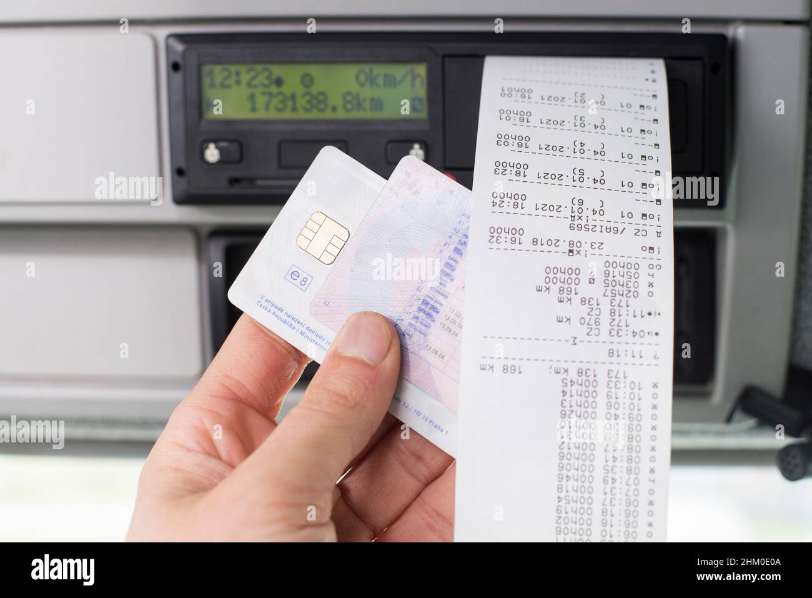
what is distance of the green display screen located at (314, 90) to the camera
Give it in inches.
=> ~10.3 inches.
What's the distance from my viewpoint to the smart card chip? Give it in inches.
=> ~9.8 inches.
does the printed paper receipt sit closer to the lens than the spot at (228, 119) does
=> Yes.
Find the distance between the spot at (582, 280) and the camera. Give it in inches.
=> ~8.6 inches.
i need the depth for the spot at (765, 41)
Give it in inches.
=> ~10.1 inches.
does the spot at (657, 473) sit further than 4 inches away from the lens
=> Yes.
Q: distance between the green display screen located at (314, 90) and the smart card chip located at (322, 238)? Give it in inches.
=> ~2.0 inches.
